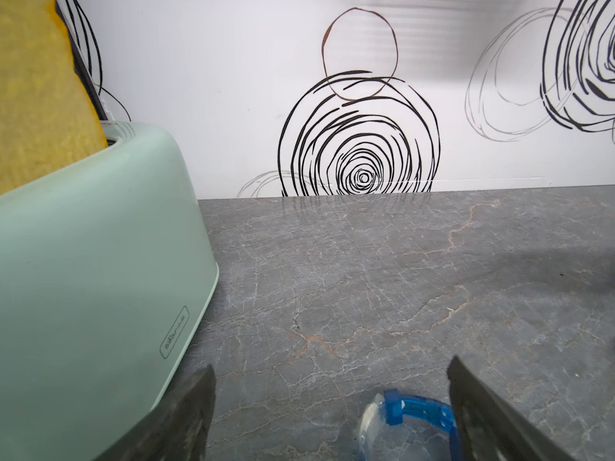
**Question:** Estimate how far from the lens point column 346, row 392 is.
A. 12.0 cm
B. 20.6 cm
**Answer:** B. 20.6 cm

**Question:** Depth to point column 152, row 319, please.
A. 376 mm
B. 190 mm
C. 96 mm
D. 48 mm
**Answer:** B. 190 mm

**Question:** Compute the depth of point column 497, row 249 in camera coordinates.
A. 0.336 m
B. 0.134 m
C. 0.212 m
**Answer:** A. 0.336 m

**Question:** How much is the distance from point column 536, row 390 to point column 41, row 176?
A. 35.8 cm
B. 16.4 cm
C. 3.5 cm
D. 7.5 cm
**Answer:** A. 35.8 cm

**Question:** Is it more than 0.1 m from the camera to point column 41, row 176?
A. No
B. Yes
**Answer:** B. Yes

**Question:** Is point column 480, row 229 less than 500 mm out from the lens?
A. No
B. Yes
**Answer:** B. Yes

